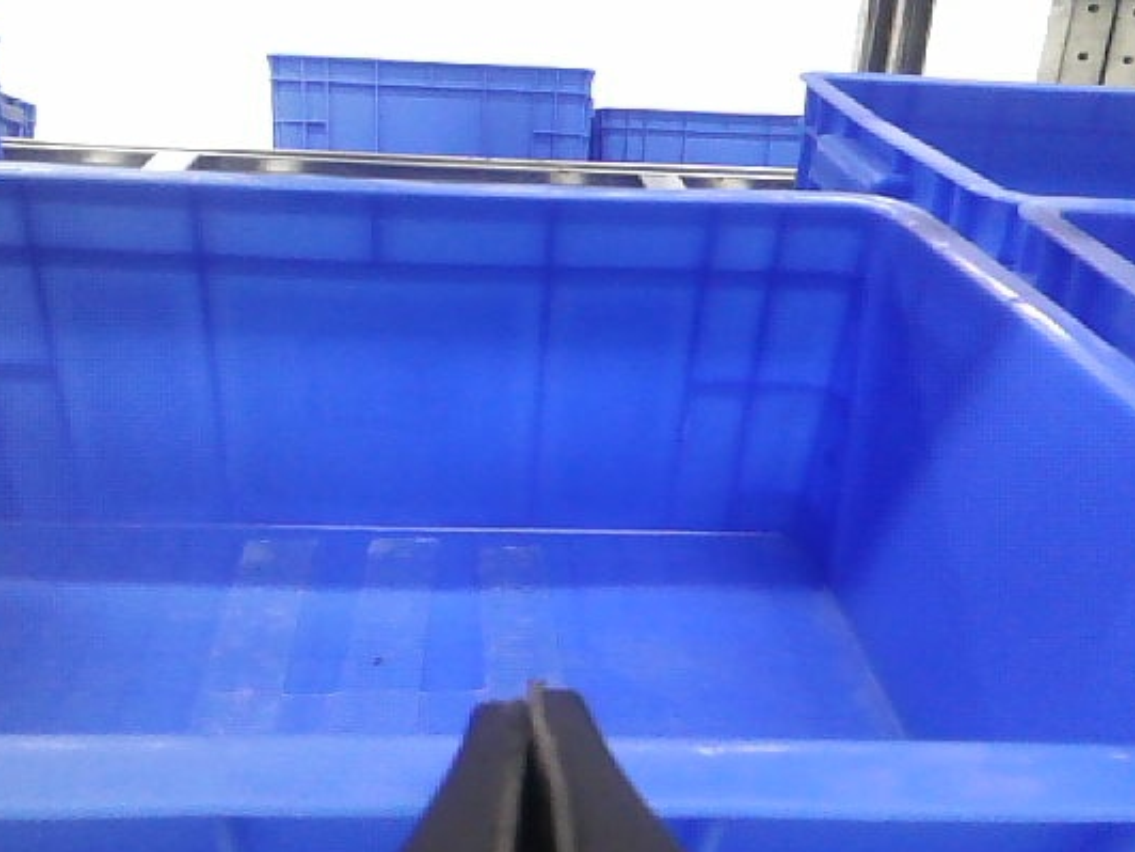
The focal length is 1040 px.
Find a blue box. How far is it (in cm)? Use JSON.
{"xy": [357, 105], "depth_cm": 115.2}
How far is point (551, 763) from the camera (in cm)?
9.6
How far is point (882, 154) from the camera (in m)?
0.528
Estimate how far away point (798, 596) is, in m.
0.438
